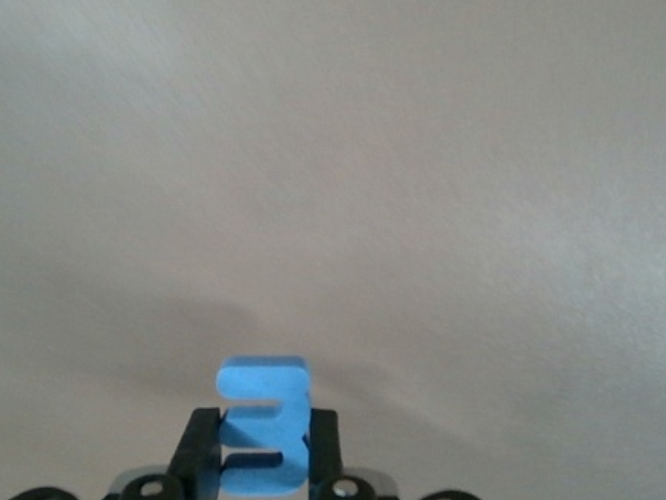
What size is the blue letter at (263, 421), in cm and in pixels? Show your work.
True size ~ 3.6 cm
Opposite edges: (263, 357), (263, 496)
Apparent size = 496 - 357 = 139 px
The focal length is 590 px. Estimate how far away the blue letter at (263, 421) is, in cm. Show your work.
Distance from the camera = focal length * true size / apparent size = 590 * 3.6 / 139 = 15.3 cm
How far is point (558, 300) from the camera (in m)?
0.199
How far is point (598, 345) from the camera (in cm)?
19.9
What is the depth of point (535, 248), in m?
0.198
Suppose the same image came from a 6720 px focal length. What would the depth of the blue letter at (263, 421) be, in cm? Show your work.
Distance from the camera = focal length * true size / apparent size = 6720 * 3.6 / 139 = 174.0 cm
